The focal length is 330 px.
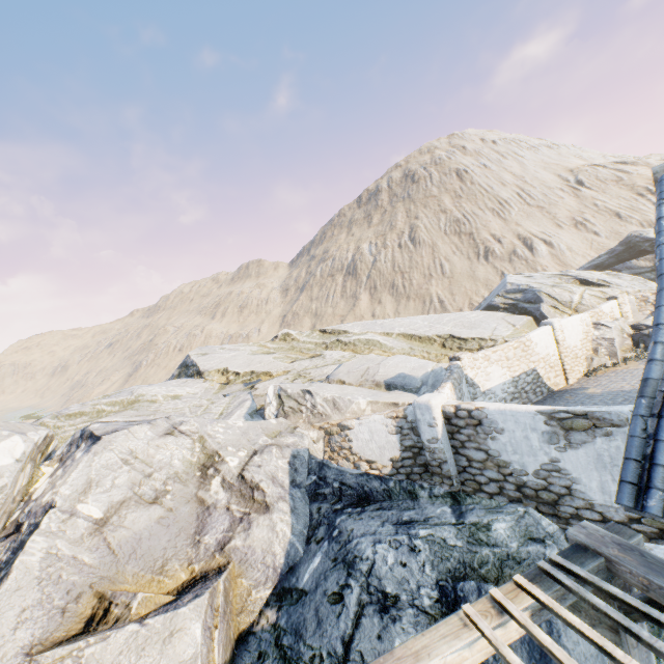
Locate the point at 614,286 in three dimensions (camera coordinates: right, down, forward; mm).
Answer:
(17830, -2846, 20938)

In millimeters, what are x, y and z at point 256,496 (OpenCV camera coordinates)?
(-1594, 3485, 7035)

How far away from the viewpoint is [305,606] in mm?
5312

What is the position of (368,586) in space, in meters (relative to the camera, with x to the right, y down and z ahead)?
(0.58, 3.99, 5.20)

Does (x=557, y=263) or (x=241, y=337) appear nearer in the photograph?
(x=557, y=263)

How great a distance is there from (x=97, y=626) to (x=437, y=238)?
214 feet

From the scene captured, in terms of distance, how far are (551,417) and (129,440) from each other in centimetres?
889

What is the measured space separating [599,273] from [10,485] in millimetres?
33216

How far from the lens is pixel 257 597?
578 centimetres

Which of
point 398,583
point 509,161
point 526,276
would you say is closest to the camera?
point 398,583

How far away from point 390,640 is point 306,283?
76.3m

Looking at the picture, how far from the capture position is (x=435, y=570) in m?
5.45

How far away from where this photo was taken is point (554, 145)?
78.2 meters

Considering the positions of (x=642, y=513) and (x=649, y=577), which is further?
(x=642, y=513)

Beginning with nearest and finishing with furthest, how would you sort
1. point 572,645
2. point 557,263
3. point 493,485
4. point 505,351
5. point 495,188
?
1. point 572,645
2. point 493,485
3. point 505,351
4. point 557,263
5. point 495,188

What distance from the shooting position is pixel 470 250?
55.9 metres

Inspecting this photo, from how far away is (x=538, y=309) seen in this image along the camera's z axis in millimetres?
20703

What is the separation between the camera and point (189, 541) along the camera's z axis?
649cm

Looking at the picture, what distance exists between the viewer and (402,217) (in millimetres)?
72875

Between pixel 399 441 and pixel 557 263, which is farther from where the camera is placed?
pixel 557 263

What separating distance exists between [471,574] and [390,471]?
3.80 meters

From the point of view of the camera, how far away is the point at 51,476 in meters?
7.38

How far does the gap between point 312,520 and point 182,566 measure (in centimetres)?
253
